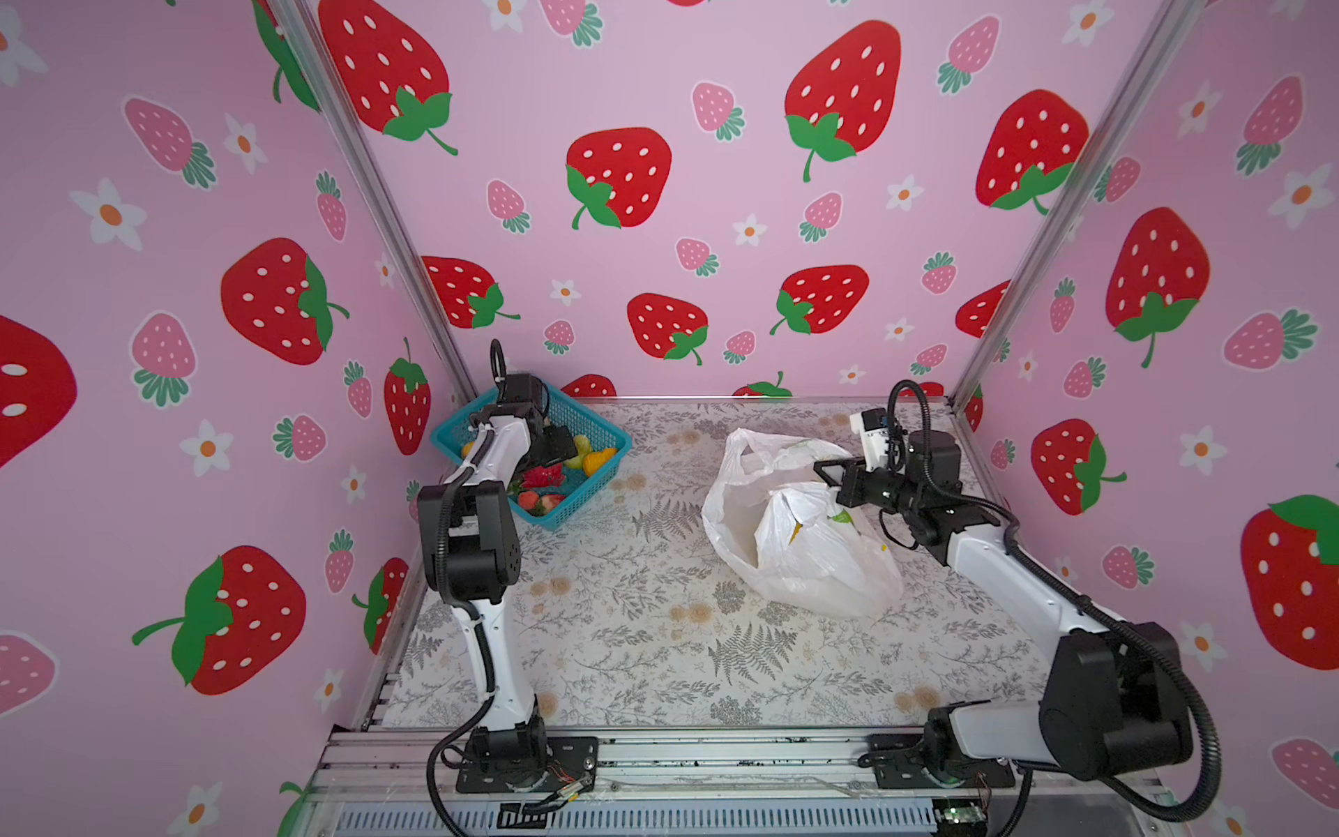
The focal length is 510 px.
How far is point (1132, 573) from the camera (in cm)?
78.2
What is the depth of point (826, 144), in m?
0.840
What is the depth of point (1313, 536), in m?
0.549
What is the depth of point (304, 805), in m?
0.728
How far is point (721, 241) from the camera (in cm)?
97.4
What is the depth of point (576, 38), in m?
0.737
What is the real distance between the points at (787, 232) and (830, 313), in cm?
21.7
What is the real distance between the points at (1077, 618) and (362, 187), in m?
1.143
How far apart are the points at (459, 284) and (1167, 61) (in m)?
1.212
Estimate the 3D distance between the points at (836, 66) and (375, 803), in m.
1.268
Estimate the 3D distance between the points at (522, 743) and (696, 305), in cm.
84.3
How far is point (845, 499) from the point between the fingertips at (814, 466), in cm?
10.7
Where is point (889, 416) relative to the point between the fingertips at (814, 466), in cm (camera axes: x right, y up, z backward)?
7.9, 7.5, 11.4
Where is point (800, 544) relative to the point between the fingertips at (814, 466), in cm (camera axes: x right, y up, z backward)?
-5.1, -10.7, 12.3
